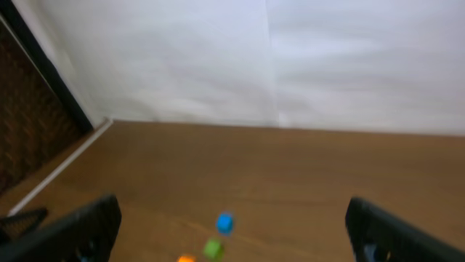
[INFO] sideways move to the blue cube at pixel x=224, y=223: Left: 0.021 m
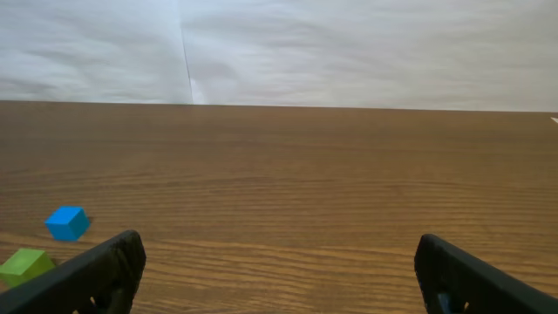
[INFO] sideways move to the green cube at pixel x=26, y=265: Left: 0.231 m
